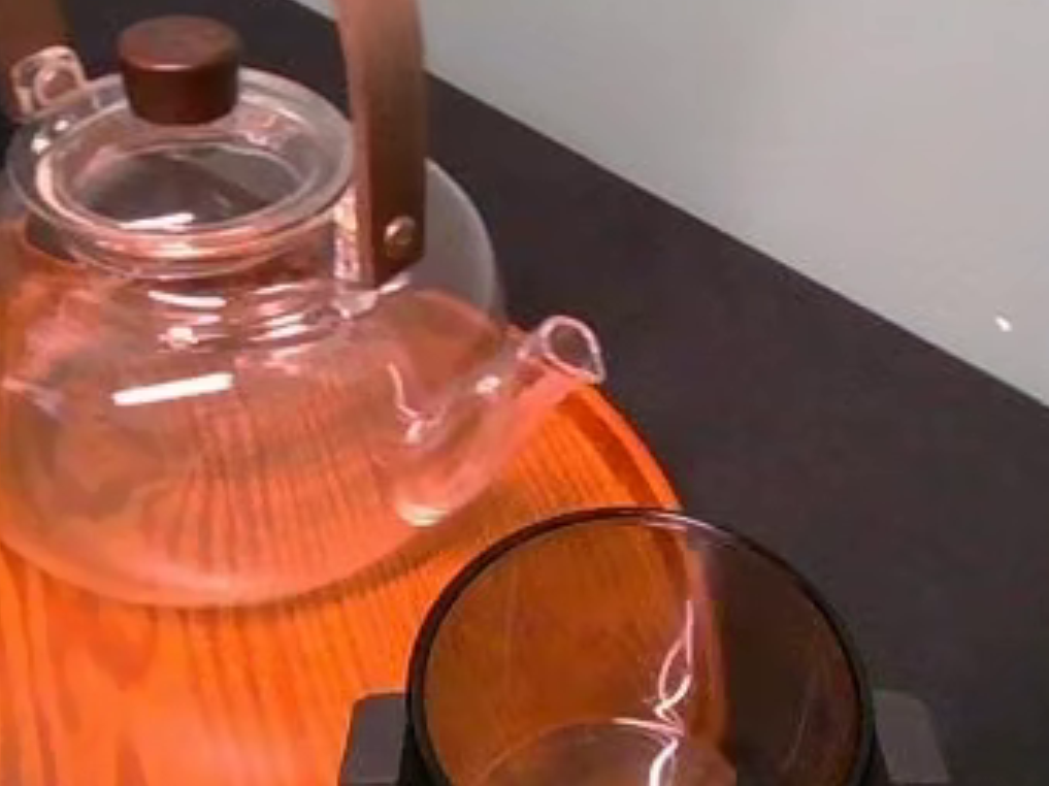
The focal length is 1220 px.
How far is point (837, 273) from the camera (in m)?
0.440
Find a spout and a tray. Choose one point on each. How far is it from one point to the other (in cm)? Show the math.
Spout: at (481, 422), depth ≈ 27.3 cm
Tray: at (54, 741), depth ≈ 26.4 cm
Gap across the image ≈ 11.5 cm
Depth gap = 27.3 - 26.4 = 0.9 cm
Straight-line distance = √(gap across the image² + depth gap²) = √(11.5² + 0.9²) = 11.5 cm
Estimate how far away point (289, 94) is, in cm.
29.9
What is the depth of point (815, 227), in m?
0.439
